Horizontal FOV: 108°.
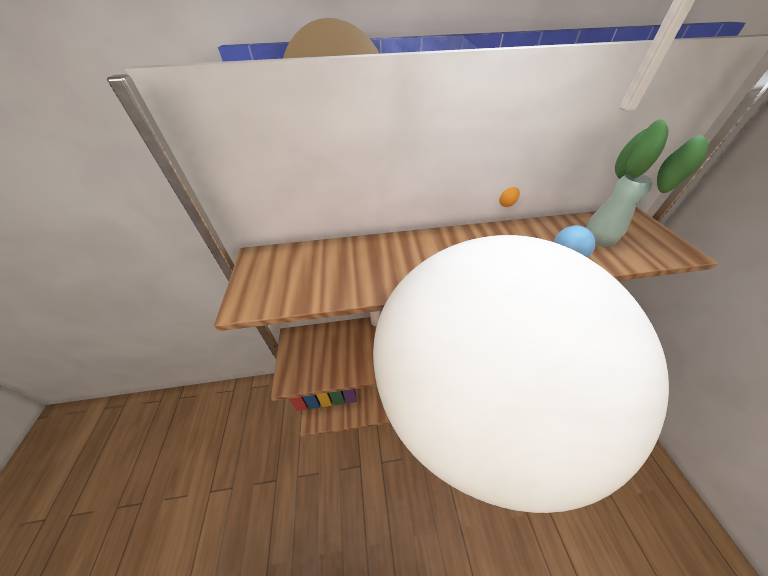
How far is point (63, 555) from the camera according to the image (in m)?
1.503

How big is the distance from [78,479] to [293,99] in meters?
2.597

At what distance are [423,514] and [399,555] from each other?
220mm

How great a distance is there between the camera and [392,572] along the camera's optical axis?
143.1 cm

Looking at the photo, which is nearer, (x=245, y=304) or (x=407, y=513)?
(x=245, y=304)

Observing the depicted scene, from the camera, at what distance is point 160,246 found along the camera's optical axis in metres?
1.271

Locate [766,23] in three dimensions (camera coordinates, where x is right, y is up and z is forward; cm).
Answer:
(134.4, 92.9, 98.3)

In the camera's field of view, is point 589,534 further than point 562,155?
Yes

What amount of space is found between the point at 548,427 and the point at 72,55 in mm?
1466

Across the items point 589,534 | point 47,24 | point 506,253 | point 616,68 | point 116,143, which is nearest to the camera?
point 506,253

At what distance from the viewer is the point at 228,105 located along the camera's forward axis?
1.994 feet

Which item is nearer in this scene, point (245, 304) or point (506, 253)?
point (506, 253)

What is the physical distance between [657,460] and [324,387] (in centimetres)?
217.5

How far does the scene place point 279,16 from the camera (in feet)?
2.629

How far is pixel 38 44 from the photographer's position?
77.4 centimetres

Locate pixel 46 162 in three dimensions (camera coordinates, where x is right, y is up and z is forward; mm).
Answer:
(-1177, 438, 976)

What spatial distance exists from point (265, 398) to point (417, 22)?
7.384ft

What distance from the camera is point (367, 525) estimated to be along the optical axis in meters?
1.560

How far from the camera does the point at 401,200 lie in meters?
0.832

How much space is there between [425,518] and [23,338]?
2461 mm

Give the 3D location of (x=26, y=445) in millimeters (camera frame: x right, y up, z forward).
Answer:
(-2405, -1060, 1882)

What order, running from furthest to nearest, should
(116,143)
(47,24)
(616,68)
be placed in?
(116,143)
(47,24)
(616,68)

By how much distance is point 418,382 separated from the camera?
0.469m
